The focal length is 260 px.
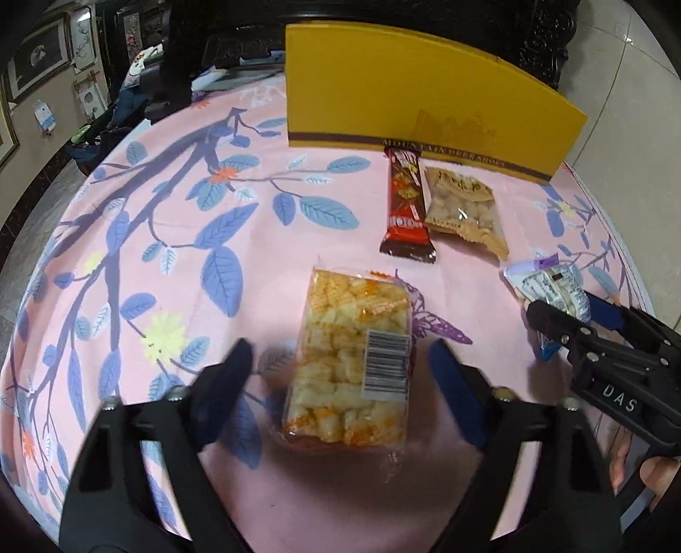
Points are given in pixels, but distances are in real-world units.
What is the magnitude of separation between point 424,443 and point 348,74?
24.8 centimetres

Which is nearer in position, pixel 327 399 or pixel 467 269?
pixel 327 399

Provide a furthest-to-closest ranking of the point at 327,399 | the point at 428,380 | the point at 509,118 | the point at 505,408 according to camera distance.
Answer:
the point at 509,118, the point at 428,380, the point at 327,399, the point at 505,408

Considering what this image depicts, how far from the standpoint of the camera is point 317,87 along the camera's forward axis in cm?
17.4

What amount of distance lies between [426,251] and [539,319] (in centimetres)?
8.6

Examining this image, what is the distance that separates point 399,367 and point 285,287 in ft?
0.255

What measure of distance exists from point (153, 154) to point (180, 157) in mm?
33

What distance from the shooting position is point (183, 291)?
13.7 centimetres

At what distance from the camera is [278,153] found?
0.221 meters

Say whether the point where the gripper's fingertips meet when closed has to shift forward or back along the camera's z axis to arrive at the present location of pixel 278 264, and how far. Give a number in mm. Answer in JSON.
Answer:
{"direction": "forward", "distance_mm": 22}

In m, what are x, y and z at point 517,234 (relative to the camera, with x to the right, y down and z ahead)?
(0.154, -0.031, 0.187)

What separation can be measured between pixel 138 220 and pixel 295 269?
0.488 ft

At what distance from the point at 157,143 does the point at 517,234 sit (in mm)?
391

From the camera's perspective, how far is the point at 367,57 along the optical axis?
0.491 ft

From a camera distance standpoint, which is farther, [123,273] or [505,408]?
[123,273]

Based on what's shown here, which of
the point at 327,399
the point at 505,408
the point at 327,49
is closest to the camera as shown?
the point at 505,408

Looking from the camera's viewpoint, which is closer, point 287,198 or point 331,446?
point 331,446

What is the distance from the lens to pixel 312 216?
0.580ft

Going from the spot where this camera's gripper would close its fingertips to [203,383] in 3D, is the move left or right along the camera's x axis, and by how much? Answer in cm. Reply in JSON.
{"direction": "left", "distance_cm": 4.5}

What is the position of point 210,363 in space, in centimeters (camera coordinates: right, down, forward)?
(-6.6, 4.7, 11.6)

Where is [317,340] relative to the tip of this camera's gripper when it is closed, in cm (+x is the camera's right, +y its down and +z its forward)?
(-0.9, -0.7, -3.1)

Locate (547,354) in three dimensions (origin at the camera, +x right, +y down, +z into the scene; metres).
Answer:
(0.129, 0.052, 0.118)

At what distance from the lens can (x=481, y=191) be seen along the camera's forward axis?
0.582 ft

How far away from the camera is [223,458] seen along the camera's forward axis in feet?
0.295

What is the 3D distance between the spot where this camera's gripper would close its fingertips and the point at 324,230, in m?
0.074

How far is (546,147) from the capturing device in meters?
0.198

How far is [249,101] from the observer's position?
0.293m
